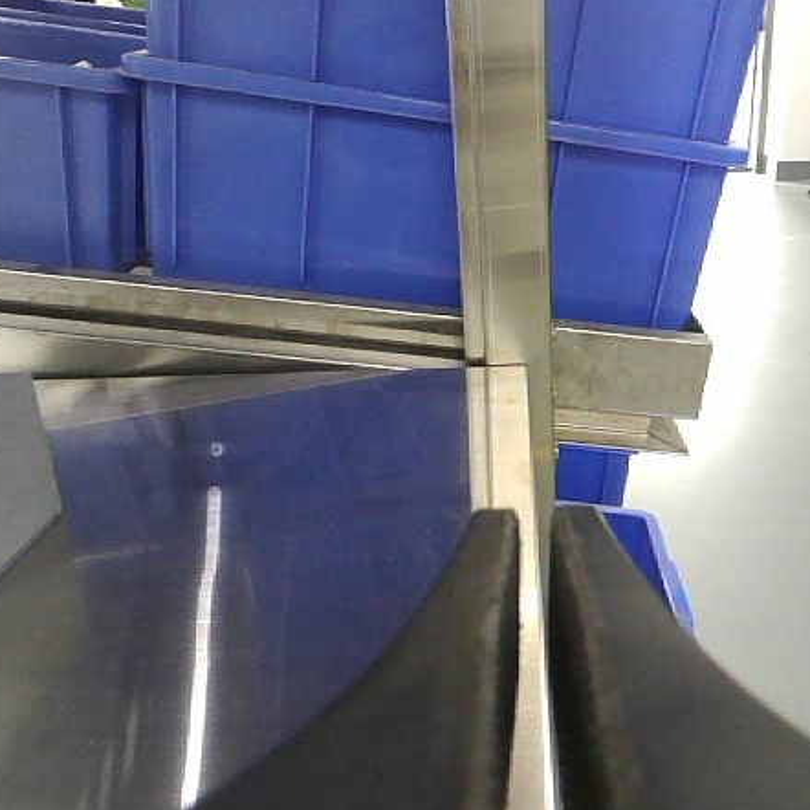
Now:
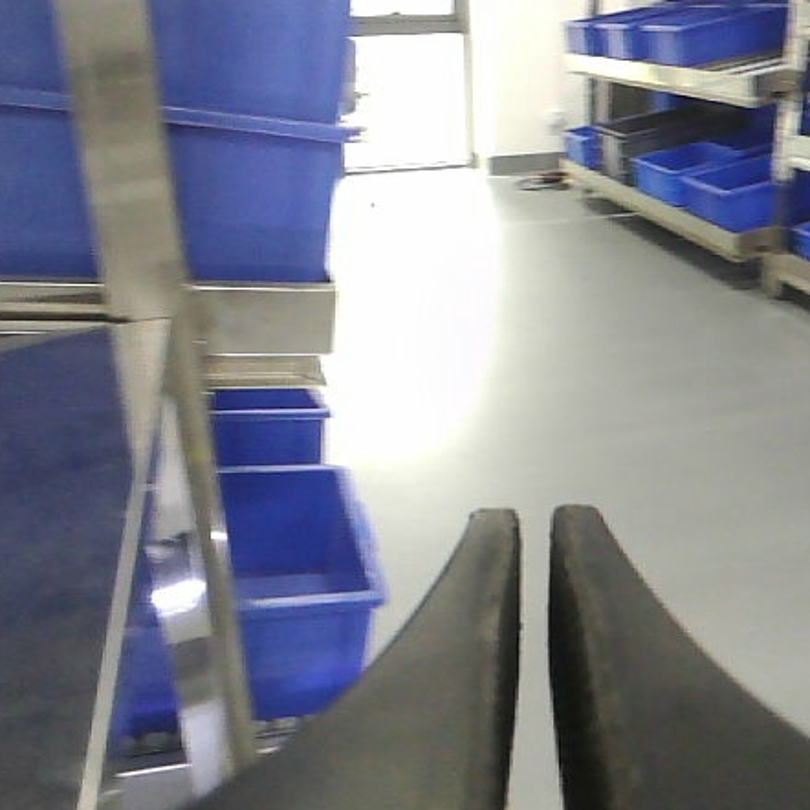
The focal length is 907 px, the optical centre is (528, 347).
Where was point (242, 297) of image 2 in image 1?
[599, 343]
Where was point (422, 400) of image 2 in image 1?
[704, 426]
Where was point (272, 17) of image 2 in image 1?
[672, 16]
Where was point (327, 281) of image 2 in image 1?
[697, 330]
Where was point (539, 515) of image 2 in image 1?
out of view
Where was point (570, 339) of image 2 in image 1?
out of view
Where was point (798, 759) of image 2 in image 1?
on the gripper
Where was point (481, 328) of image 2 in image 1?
[769, 352]
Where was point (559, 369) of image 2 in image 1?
out of view
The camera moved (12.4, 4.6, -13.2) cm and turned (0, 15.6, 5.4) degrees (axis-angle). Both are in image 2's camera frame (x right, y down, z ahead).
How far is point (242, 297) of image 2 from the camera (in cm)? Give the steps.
Match in image 1: (599, 343)
Lens distortion: small
Without the rotation = (599, 343) rotated by (0, -15.6, -5.4) degrees = (349, 348)
Parallax in x = 349 - 242 = 107 px
Pixels from centre = 349 - 528 = -179 px
Depth = (focal length × move right - pixels from centre × move ahead) / parallax = (907 × 12.4 - (-179) × (-13.2)) / 107 = (11246.8 - 2362.8) / 107 = 8884 / 107 = 83.0 cm
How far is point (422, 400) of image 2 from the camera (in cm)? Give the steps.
Match in image 1: (704, 426)
Lens distortion: small
Without the rotation = (704, 426) rotated by (0, -15.6, -5.4) degrees = (462, 420)
Parallax in x = 462 - 422 = 40 px
Pixels from centre = 462 - 528 = -66 px
Depth = (focal length × move right - pixels from centre × move ahead) / parallax = (907 × 12.4 - (-66) × (-13.2)) / 40 = (11246.8 - 871.2) / 40 = 10375.6 / 40 = 259.4 cm
